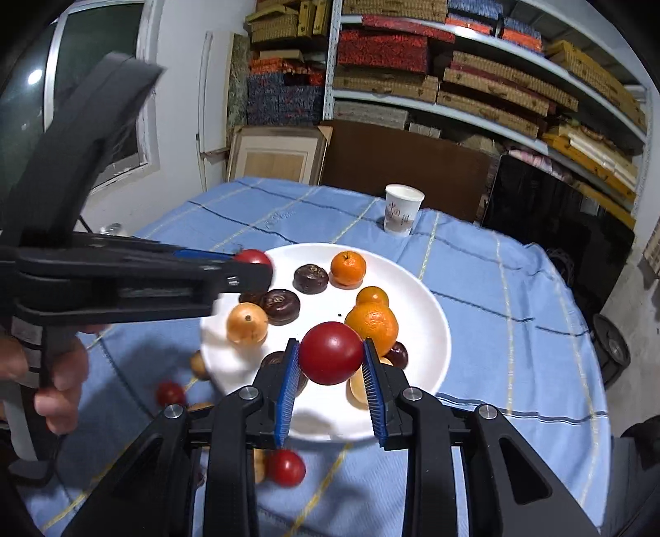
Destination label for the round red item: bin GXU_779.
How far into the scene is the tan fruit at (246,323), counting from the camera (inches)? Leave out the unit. 9.1
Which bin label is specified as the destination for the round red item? GXU_779
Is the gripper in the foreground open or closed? Open, around a red item
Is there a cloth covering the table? Yes, there is.
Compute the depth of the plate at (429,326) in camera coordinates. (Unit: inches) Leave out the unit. 10.3
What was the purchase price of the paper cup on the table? The photo does not show what the cup cost.
